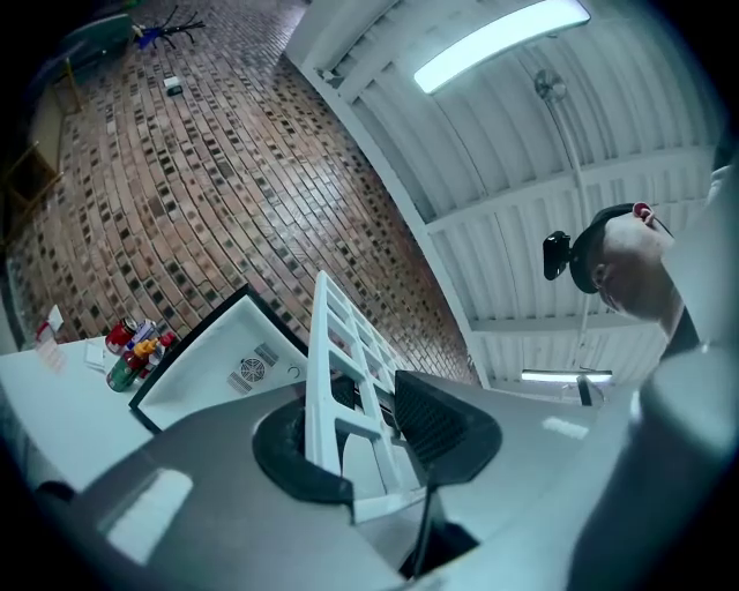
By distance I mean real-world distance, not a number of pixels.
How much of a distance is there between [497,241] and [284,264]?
1.772 meters

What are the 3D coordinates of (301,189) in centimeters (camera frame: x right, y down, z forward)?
(-38.5, -55.0, 83.8)

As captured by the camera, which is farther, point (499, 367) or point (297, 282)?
point (499, 367)

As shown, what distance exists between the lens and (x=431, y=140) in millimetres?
1172

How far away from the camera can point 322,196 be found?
91.6 cm

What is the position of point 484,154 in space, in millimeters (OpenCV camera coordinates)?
(884, -1079, 1023)

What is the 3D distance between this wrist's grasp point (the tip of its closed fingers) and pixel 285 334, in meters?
0.400

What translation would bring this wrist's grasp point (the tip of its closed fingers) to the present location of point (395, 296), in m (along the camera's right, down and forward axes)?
(0.154, -0.013, 1.102)

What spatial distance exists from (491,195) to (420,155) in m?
0.713

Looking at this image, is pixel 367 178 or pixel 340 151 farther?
pixel 367 178

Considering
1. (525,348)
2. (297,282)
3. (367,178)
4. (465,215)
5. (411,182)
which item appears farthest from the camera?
(525,348)

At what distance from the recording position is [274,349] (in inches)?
22.47

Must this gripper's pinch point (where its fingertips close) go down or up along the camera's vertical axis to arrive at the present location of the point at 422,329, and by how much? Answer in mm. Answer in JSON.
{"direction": "down", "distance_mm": 269}

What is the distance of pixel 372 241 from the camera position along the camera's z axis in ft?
3.696

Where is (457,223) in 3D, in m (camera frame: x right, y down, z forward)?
(0.761, -0.598, 1.408)

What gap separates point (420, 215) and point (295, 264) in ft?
4.660

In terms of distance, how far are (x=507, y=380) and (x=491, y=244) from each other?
275.9cm

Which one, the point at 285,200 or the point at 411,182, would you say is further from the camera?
the point at 411,182

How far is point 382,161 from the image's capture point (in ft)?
4.261

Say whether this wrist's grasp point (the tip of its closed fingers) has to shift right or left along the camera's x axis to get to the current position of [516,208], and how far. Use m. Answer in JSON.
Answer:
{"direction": "right", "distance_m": 1.208}

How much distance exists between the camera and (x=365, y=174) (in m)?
1.149

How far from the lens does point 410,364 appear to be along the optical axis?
4.099 feet

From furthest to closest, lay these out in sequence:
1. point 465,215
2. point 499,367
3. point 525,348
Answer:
point 499,367, point 525,348, point 465,215

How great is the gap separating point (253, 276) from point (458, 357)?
2051 millimetres

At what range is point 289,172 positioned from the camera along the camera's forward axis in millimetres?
792

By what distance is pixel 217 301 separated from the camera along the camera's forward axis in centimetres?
56.3

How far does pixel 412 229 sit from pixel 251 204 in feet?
3.935
